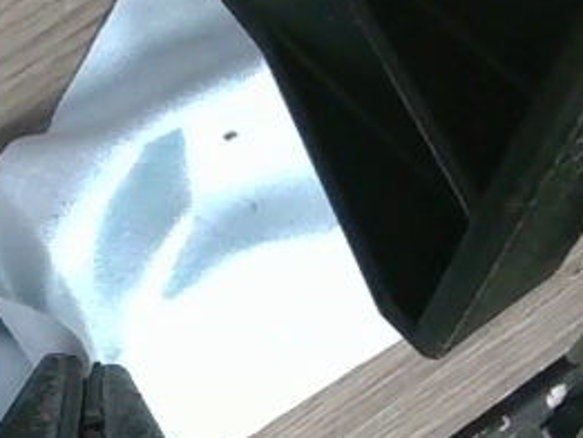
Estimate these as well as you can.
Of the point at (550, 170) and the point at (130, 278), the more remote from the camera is the point at (130, 278).
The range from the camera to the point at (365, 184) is 130 mm.
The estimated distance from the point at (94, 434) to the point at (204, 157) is 76 mm.
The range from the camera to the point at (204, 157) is 172 mm.
